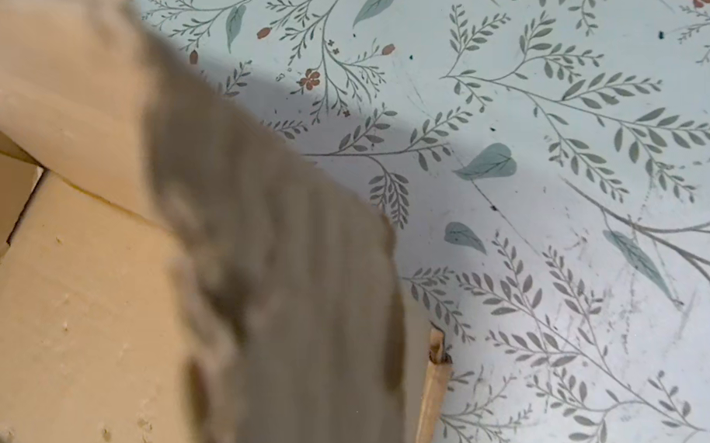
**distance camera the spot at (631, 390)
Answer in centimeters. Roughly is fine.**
~25cm.

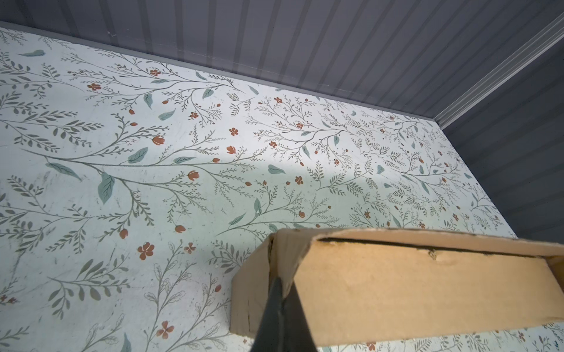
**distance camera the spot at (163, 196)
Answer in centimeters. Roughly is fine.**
~26cm.

